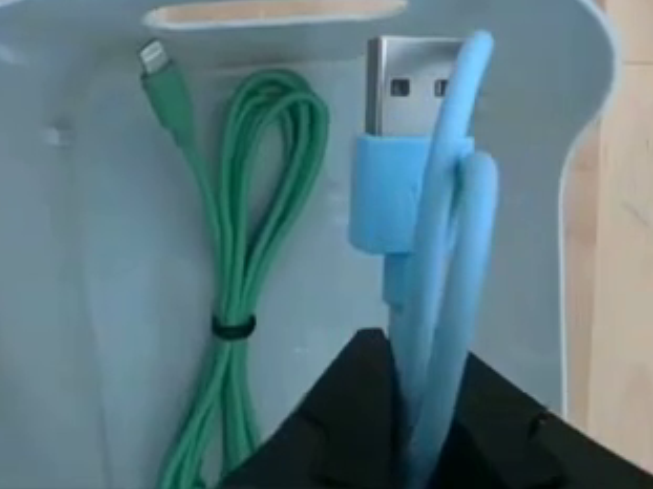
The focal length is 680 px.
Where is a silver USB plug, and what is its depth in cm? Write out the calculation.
Pixel: (410, 61)
Edges: (411, 134), (415, 38)
Size in the image = √((415 - 411)² + (134 - 38)²) = 96 px
Real size ≈ 1.3 cm
Distance = focal length · real size / size in the image = 680 · 1.3 / 96 = 9.2 cm
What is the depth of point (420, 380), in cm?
7.9
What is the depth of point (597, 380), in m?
0.251
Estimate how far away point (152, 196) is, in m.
0.207
